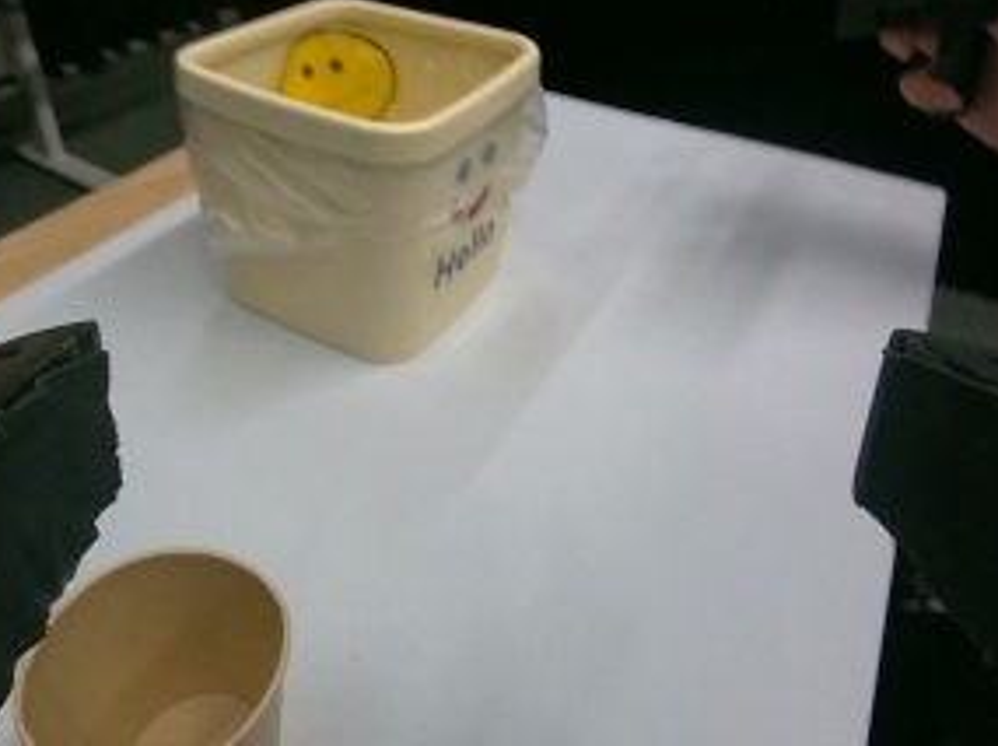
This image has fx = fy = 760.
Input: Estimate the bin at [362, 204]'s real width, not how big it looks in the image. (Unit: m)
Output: 0.191 meters
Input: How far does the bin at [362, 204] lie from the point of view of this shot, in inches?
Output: 14.6 inches
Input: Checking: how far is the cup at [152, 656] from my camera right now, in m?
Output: 0.260 meters
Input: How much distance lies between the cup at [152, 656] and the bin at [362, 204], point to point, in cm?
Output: 21.5 centimeters
